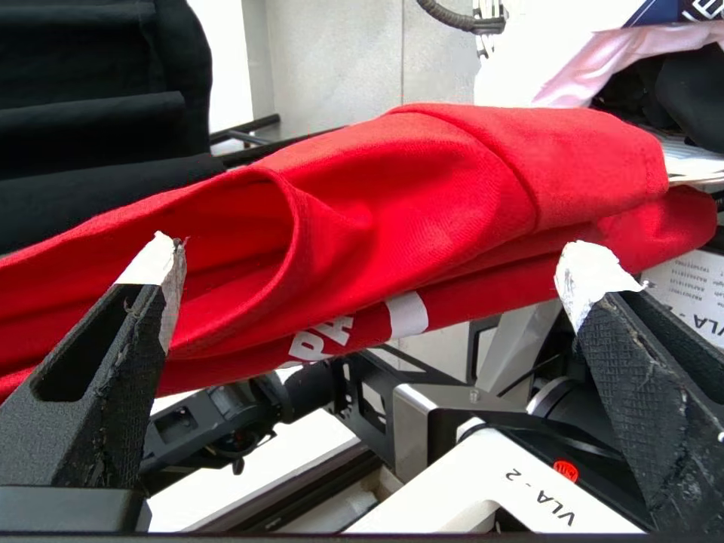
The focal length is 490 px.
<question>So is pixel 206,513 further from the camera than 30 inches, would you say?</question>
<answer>yep</answer>
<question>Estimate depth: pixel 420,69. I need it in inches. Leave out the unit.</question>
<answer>41.4</answer>
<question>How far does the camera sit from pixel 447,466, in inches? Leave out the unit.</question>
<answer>16.4</answer>
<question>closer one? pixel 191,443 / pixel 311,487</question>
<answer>pixel 191,443</answer>
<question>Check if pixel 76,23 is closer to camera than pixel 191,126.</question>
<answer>yep</answer>
